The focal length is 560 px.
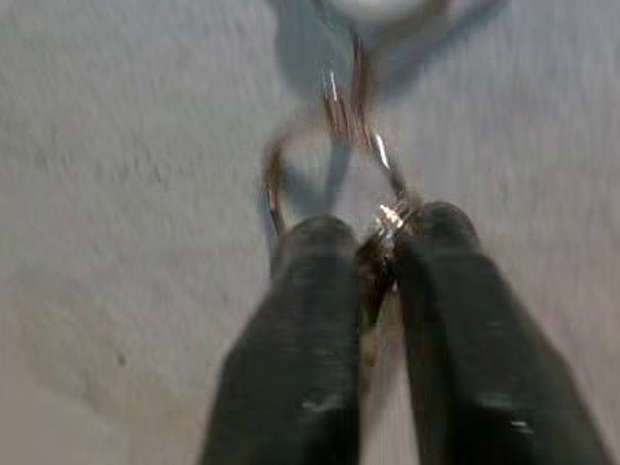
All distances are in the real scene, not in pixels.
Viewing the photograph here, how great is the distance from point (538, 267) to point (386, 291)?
3.0cm

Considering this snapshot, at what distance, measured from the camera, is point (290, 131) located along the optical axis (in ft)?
0.37

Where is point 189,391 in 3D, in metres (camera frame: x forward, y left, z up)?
(0.158, 0.033, -0.044)

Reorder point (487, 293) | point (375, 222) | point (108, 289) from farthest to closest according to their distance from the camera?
point (108, 289), point (375, 222), point (487, 293)

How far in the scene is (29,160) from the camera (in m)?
0.15

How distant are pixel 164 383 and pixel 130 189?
0.06m

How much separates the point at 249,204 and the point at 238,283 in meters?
0.02

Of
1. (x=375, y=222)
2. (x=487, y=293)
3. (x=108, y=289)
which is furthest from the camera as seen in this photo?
(x=108, y=289)

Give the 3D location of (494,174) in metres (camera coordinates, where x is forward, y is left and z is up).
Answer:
(0.100, -0.033, 0.011)

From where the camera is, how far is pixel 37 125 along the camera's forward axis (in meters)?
0.15

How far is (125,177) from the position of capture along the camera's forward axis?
14.1cm

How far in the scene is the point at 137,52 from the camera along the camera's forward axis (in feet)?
0.41

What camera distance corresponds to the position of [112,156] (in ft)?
0.46

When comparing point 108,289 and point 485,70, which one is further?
point 108,289

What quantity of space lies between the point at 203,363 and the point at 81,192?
0.06m

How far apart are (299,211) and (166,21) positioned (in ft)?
0.17

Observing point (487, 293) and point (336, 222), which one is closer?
point (487, 293)

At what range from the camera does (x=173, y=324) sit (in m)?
0.15

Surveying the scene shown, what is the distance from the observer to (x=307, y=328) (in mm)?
65

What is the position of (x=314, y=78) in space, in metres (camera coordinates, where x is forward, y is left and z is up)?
(0.106, -0.001, 0.030)

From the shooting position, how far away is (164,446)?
0.565 ft

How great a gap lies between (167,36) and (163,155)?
0.03 metres

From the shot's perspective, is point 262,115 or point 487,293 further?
point 262,115
